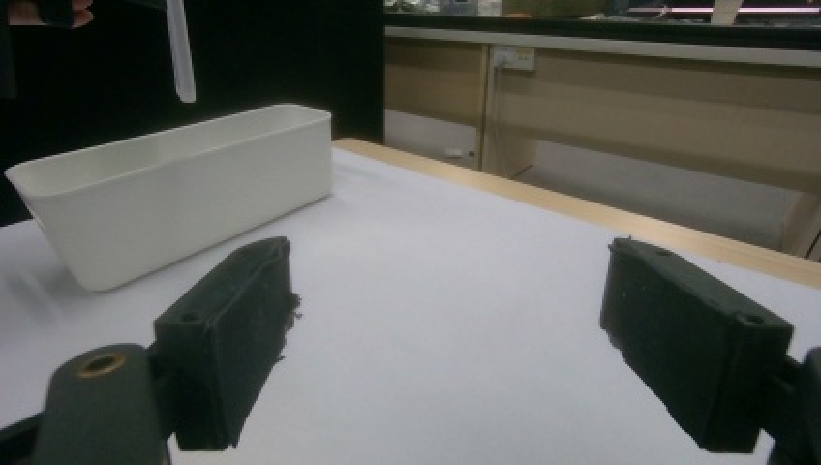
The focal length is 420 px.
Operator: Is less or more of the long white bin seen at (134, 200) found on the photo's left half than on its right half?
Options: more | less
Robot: more
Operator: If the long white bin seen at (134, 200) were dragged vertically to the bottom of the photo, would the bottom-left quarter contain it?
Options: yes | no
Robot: yes
